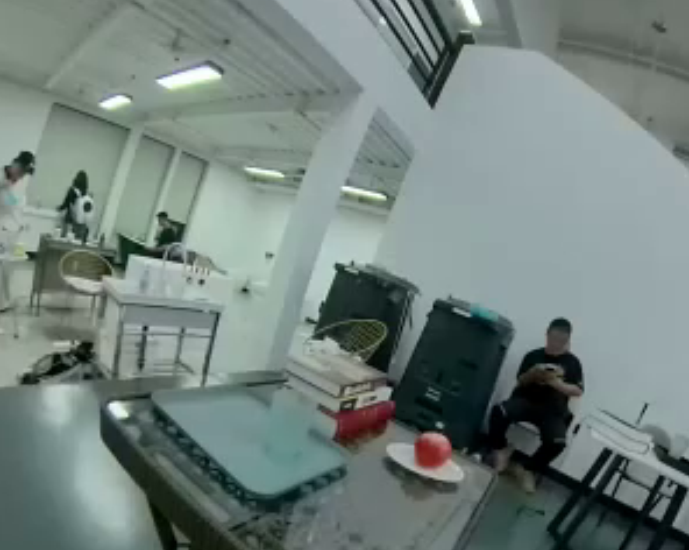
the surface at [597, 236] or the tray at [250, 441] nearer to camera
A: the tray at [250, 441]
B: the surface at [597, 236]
A
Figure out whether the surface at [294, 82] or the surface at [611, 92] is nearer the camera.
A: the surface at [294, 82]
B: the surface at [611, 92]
A
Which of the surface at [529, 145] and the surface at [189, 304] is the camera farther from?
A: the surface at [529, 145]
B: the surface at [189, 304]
A
